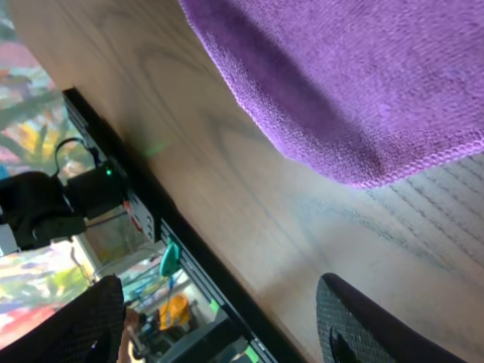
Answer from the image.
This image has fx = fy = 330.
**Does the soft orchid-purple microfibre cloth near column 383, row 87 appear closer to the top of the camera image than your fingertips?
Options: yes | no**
yes

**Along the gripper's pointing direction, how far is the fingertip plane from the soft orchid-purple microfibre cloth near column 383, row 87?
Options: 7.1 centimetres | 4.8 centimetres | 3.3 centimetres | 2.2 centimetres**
7.1 centimetres

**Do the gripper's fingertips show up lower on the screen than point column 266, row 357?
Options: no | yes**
no

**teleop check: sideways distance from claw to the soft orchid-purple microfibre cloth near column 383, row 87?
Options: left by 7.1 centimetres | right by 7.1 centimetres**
right by 7.1 centimetres

